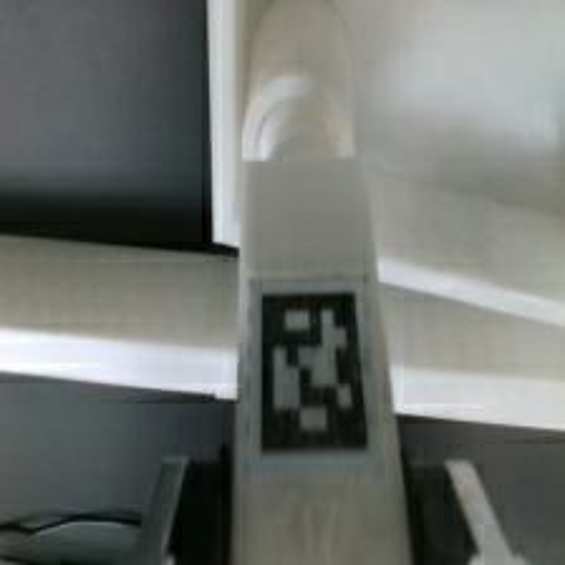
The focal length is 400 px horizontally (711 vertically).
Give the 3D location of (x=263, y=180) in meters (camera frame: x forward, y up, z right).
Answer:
(0.088, 0.012, -0.005)

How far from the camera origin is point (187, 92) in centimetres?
15.0

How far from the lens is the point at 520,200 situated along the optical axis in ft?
0.516

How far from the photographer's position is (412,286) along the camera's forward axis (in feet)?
0.515

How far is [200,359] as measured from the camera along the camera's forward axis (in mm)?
171

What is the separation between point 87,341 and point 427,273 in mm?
141

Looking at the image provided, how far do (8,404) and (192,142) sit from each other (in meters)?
0.198

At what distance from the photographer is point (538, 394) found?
16.6 cm

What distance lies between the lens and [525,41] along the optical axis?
0.426 feet

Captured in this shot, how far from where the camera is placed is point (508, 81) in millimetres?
137

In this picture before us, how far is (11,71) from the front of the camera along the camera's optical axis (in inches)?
5.95

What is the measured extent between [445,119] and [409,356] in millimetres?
56

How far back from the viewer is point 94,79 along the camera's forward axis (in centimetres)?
15.0

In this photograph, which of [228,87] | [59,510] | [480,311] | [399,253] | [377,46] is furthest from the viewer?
[59,510]

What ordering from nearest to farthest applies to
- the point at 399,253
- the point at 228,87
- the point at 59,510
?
the point at 228,87, the point at 399,253, the point at 59,510

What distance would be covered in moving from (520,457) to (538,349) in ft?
0.329

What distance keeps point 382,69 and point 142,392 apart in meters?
0.182

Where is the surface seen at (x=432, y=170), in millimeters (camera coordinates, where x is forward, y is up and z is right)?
(155, 24, 57)

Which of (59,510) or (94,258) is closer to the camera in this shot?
(94,258)

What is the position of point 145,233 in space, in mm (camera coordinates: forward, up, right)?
(184, 12, -65)

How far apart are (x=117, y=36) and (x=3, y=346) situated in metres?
0.096

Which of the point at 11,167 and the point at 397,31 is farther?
the point at 11,167
